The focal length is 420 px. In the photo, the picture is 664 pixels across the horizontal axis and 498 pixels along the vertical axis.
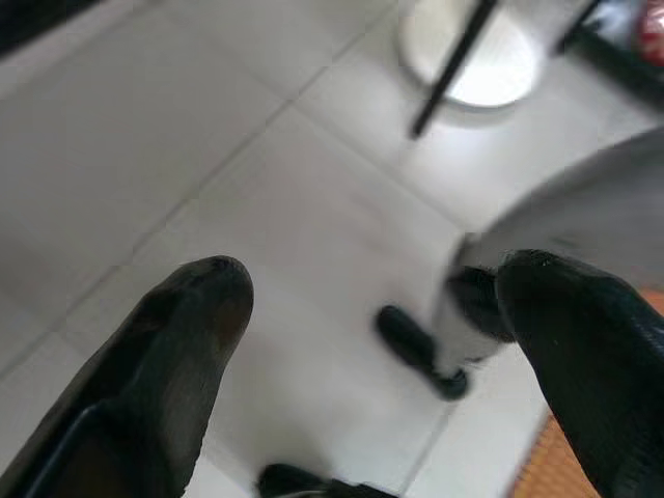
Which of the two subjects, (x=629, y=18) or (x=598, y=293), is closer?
(x=598, y=293)

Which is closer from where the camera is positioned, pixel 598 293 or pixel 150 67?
pixel 598 293

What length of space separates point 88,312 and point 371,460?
1.642ft

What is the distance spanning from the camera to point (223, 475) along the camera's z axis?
0.60 meters

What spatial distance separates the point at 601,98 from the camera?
0.94 meters

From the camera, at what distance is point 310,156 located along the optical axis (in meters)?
0.82

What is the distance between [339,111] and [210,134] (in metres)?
0.26

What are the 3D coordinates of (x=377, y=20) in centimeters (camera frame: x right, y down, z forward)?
(8.0, -51.6, 94.5)

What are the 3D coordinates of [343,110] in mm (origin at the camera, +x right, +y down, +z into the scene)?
(5, -282, 857)

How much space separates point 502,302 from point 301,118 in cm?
79.8

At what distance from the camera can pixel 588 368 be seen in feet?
0.23

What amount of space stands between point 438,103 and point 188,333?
79.5 centimetres

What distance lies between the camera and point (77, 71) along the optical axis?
842 mm

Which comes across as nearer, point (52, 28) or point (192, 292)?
point (192, 292)

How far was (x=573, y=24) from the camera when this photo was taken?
0.95 metres

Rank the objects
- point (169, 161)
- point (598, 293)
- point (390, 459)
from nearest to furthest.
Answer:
point (598, 293) → point (390, 459) → point (169, 161)

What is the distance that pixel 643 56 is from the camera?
94.4cm

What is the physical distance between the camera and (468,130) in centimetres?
86.7

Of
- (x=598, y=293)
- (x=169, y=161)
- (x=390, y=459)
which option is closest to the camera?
(x=598, y=293)

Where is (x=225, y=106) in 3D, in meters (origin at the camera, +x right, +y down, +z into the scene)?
(-0.231, -0.283, 0.833)

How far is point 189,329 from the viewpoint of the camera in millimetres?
70

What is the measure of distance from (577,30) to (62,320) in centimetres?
119.3

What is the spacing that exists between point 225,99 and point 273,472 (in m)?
0.68
